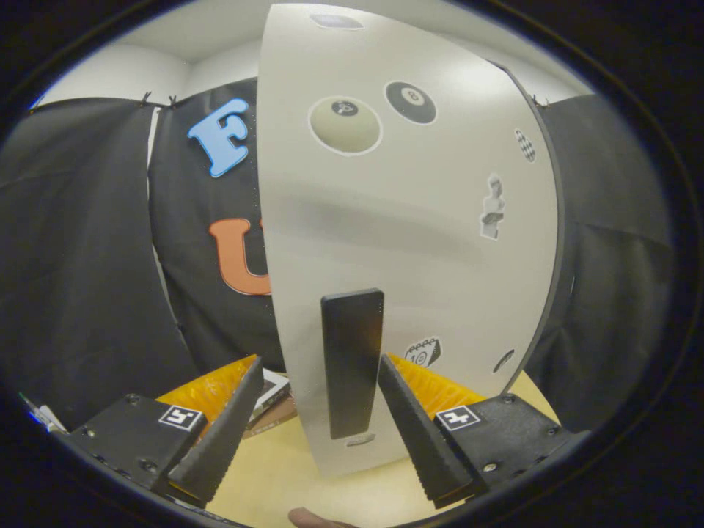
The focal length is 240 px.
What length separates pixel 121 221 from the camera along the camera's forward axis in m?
0.50

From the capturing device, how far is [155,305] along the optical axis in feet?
2.06

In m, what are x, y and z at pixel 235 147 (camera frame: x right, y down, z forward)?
(-0.350, -0.429, 0.609)

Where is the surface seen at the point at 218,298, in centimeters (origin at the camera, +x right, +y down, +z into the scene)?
(-43.6, 12.8, 69.9)

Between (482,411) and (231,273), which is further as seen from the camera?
(231,273)

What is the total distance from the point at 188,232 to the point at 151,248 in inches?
6.85

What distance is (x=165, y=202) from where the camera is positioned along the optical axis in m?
0.62

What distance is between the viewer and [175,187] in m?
0.62

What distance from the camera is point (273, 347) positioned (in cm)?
73.4

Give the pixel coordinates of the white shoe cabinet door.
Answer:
(413, 243)

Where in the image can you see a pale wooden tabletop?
[289,468]

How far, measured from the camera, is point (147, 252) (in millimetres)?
607

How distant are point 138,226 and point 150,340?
0.47 meters

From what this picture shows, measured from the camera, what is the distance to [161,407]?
5.5cm

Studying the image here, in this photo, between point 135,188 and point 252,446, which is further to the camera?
point 135,188

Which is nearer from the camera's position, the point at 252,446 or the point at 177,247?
the point at 252,446

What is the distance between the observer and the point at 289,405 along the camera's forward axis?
20.49 inches

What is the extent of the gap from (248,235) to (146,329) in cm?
54.4

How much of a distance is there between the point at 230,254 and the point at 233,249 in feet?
0.07
